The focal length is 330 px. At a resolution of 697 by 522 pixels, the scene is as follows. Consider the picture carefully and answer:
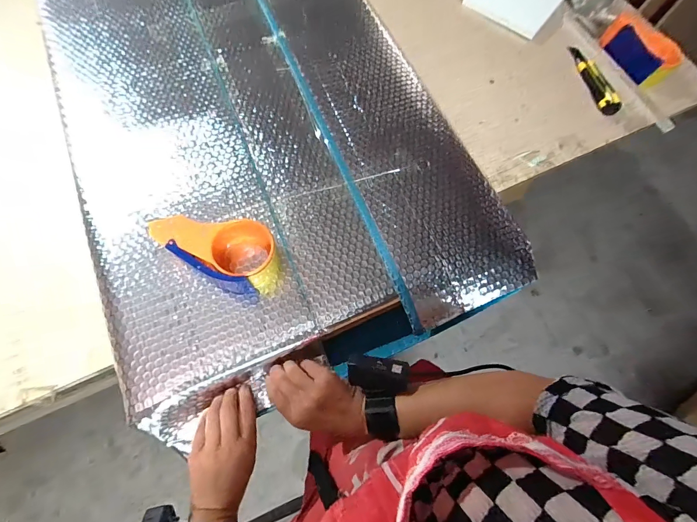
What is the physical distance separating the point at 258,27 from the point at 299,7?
0.307ft

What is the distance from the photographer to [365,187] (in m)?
0.514

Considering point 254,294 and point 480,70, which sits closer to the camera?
point 254,294

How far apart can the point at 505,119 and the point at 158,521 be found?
0.807 meters

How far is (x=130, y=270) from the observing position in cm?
44.7

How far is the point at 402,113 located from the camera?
1.851 ft

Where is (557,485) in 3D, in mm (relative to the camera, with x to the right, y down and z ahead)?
(132, 141, 205)

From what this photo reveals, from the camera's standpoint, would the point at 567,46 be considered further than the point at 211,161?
Yes

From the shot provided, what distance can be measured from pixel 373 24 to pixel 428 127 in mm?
258

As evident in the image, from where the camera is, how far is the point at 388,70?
59.0 centimetres

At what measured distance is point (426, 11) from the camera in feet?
2.529

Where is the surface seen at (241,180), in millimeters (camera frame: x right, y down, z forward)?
(-165, -124, 505)

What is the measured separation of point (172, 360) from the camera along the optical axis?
412 millimetres

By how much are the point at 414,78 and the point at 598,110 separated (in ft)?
1.284

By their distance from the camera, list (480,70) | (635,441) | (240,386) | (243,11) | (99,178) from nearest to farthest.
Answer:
(635,441)
(240,386)
(99,178)
(243,11)
(480,70)

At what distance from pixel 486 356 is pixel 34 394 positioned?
4.240 feet

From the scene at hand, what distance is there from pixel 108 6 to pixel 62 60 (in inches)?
5.68

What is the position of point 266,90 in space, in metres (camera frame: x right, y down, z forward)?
(-0.144, -0.301, 0.575)

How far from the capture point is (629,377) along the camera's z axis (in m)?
1.314

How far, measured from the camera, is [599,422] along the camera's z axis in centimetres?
25.4

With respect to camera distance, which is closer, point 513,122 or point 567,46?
point 513,122

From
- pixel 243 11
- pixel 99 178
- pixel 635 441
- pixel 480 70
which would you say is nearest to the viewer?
pixel 635 441

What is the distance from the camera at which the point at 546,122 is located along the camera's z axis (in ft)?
2.147
